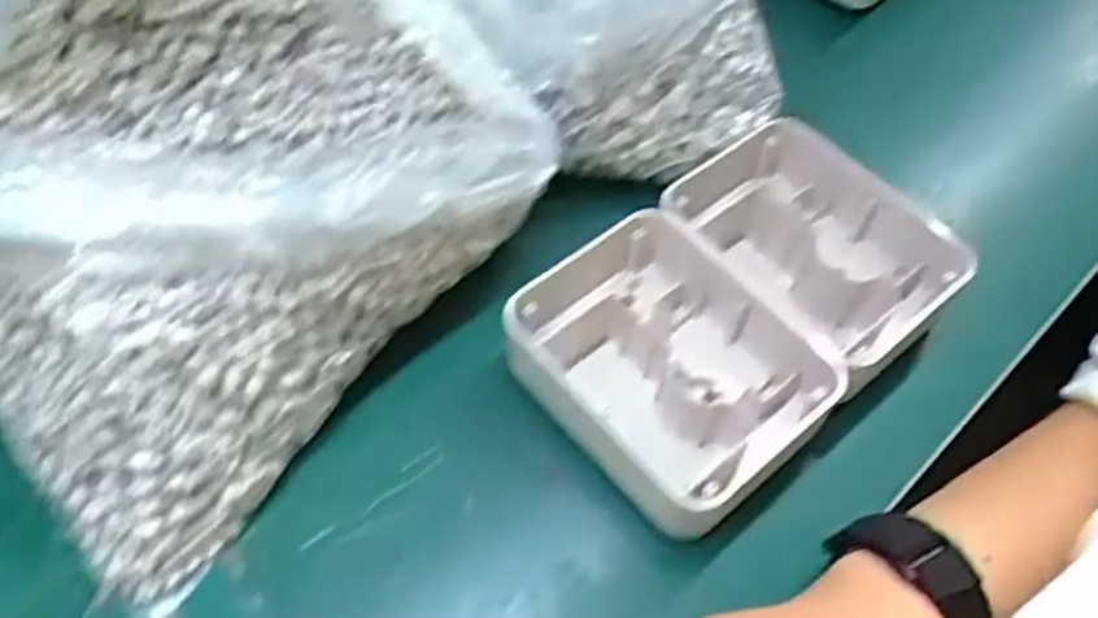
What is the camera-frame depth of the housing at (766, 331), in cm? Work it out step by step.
Edge pixels: (587, 452), (882, 177)
Physical size across the line of sight: about 19.2 cm
Apparent size = sqrt((882 - 587)^2 + (452 - 177)^2) = 403 px
Focal length: about 890 px
Distance from the camera = focal length * physical size / apparent size = 890 * 19.2 / 403 = 42.4 cm
